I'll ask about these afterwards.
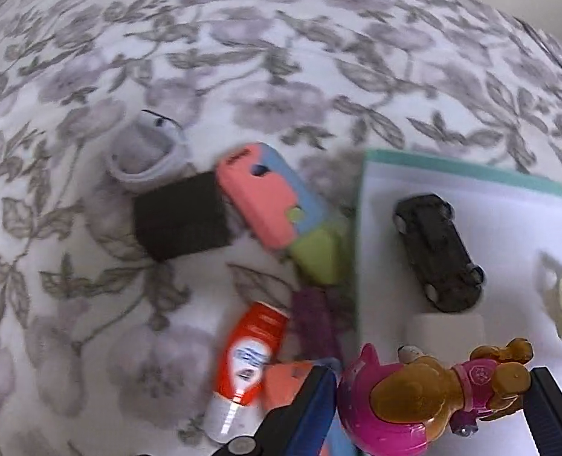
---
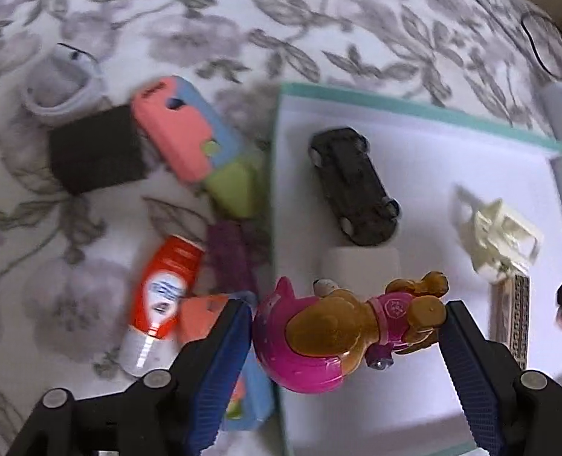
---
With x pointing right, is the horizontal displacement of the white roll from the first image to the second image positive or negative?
negative
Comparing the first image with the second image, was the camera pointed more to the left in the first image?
yes
